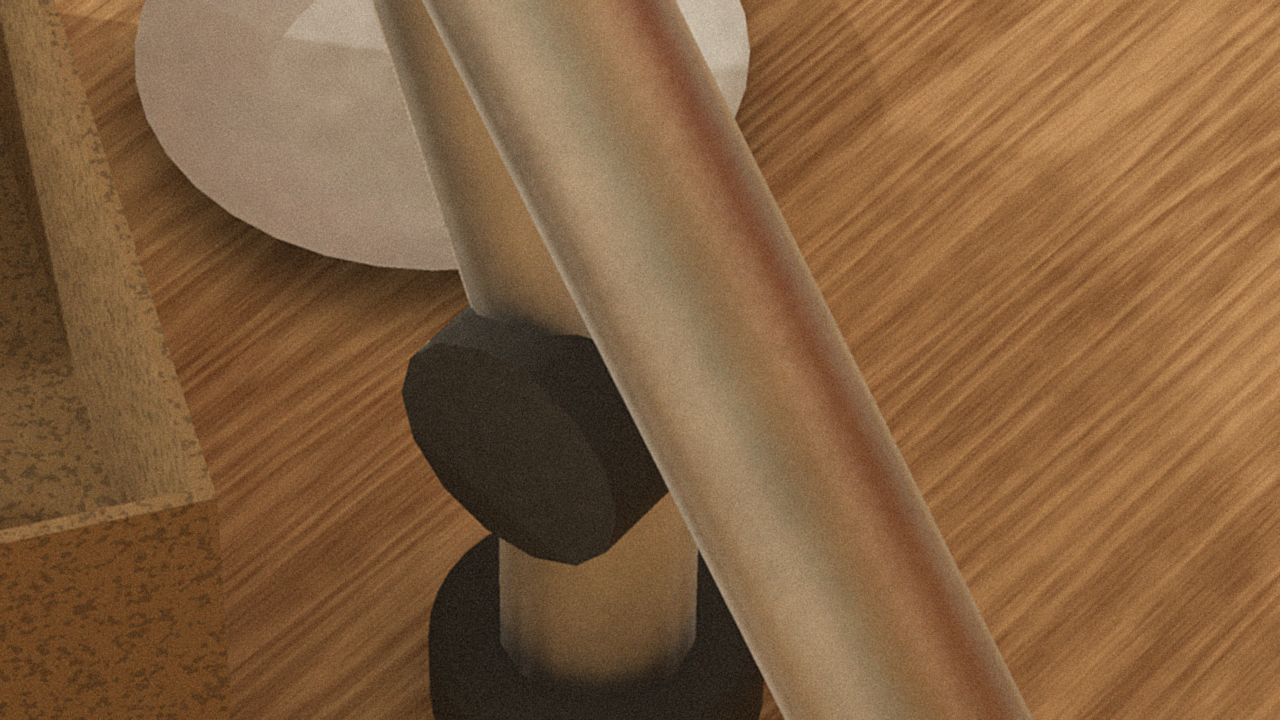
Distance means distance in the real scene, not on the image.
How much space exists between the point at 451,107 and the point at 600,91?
7.7 centimetres

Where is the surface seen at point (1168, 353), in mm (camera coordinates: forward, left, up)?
(1871, -179, 2)

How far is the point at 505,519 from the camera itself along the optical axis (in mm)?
1654

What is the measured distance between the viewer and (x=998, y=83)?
1.958 m

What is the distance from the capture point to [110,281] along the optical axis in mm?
1701

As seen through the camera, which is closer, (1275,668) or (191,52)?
(1275,668)

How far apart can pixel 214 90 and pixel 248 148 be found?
3.0 cm

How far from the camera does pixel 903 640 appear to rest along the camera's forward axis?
1527 millimetres

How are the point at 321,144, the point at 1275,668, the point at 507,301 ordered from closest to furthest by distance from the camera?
the point at 507,301
the point at 1275,668
the point at 321,144

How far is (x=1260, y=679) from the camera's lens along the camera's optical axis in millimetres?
1775

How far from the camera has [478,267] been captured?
160.6cm

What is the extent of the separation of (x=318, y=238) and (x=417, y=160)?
6.3 centimetres

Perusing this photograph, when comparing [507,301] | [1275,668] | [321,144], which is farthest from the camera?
[321,144]

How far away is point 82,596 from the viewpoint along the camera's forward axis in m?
1.611

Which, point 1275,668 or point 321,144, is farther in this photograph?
point 321,144

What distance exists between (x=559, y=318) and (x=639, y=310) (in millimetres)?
94

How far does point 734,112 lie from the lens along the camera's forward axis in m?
1.917

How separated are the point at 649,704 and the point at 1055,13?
1.242ft

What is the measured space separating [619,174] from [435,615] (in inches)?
11.05

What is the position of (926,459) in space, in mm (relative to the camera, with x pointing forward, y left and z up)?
(1838, -95, -33)

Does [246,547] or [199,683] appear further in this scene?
[246,547]

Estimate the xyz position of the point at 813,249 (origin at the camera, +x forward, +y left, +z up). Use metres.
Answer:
(1.902, -0.060, 0.038)

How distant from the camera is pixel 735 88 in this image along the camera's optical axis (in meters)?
1.925
